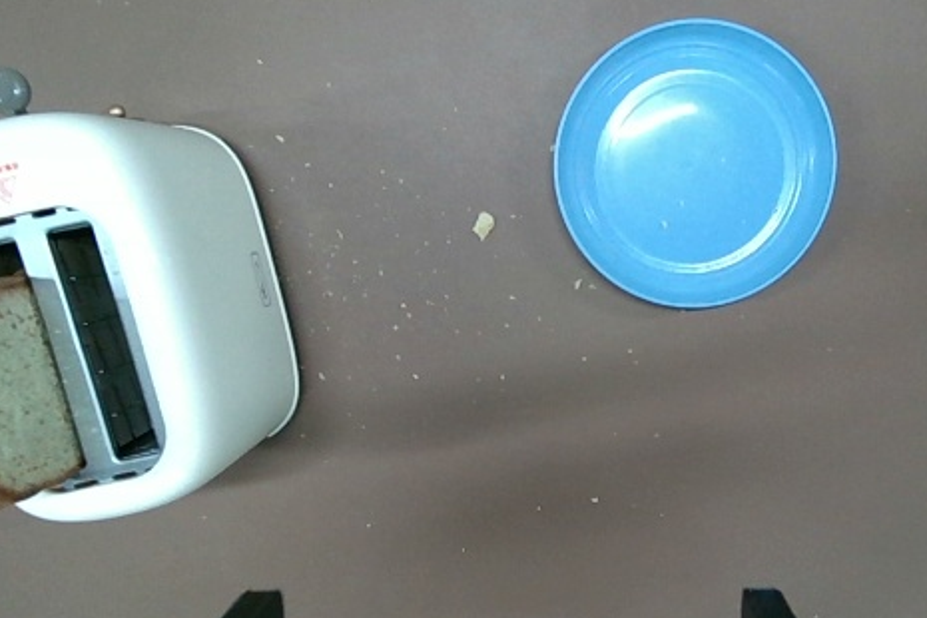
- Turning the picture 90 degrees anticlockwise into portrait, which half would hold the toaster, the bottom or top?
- bottom
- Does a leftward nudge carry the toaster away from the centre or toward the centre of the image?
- away from the centre
